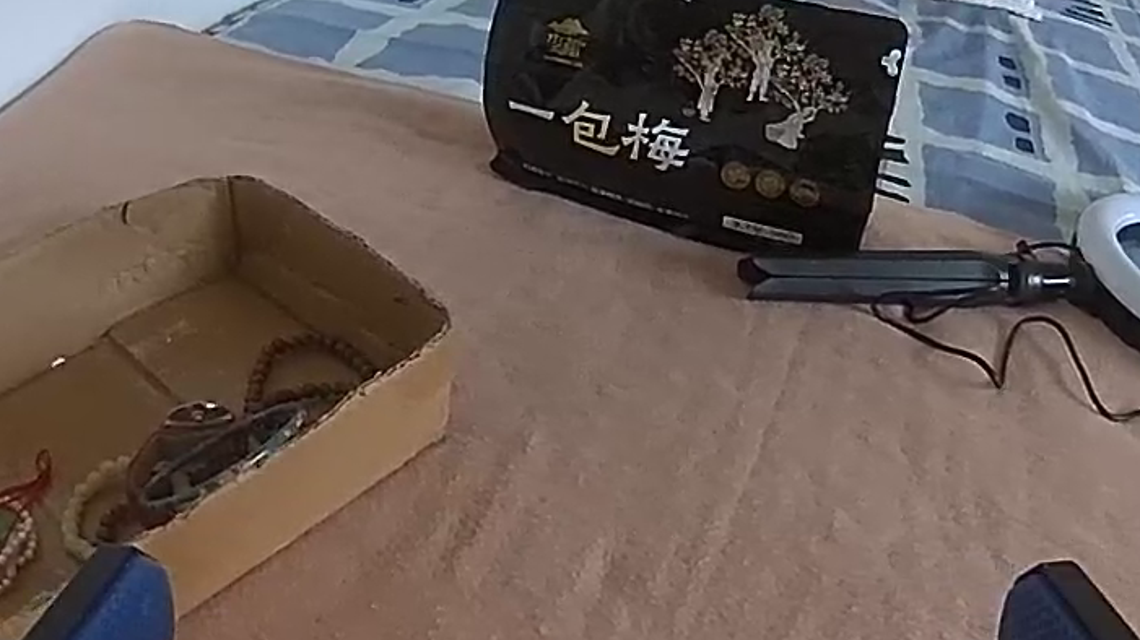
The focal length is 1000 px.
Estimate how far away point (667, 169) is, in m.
0.570
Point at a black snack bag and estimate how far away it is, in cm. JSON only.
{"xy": [672, 98], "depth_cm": 55.7}
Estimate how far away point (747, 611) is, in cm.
36.6
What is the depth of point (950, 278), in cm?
54.7
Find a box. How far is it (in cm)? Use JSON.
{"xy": [67, 348], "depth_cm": 43.2}
